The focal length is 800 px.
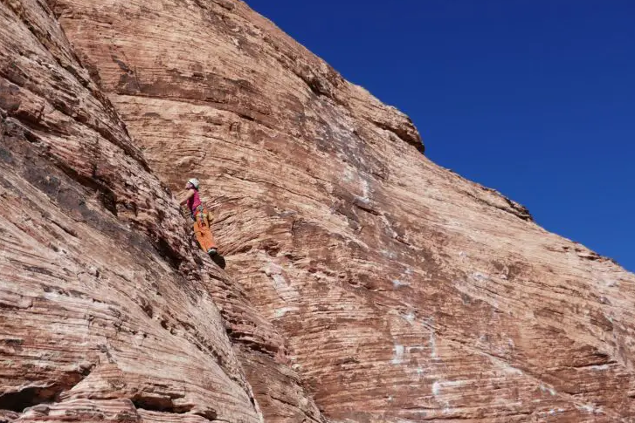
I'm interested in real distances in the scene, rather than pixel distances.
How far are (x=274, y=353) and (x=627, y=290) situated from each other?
469 inches

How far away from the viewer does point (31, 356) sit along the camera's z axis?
21.9 ft

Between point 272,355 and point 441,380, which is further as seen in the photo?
point 441,380

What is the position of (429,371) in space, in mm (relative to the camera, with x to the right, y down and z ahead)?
(2073, 2967, 14846)

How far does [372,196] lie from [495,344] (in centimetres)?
399

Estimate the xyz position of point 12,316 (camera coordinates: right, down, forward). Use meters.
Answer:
(-2.61, 0.90, 6.74)

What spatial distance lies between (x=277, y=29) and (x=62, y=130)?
34.9 feet

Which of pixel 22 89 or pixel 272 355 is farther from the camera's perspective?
pixel 272 355

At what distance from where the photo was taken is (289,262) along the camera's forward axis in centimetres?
1427

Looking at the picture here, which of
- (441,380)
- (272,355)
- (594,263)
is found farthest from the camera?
(594,263)

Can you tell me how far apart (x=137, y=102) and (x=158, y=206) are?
5.00 m

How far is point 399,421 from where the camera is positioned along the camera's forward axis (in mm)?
13858

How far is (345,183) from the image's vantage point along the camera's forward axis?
55.3 feet

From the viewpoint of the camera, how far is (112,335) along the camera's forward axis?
7.40 m

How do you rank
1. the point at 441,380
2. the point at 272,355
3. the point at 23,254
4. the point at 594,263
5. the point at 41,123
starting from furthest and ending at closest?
the point at 594,263, the point at 441,380, the point at 272,355, the point at 41,123, the point at 23,254

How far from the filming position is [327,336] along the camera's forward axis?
547 inches

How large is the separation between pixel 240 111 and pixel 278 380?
6.68 metres

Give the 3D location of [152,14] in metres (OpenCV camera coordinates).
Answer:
(-3.42, -4.09, 16.43)

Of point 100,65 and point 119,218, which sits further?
point 100,65

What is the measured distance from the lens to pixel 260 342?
11.7 metres

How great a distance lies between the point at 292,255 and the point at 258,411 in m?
5.13

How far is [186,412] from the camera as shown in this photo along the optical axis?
7.61 m

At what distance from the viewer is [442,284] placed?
16.4m
